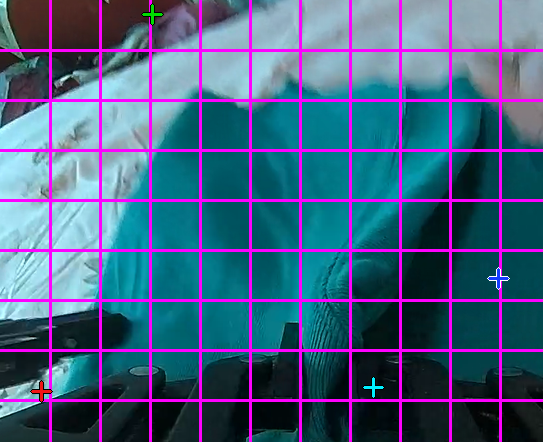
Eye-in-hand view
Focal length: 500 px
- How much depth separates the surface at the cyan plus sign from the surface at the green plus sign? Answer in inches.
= 66.7
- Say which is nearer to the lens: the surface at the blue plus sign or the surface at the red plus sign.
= surface at the blue plus sign
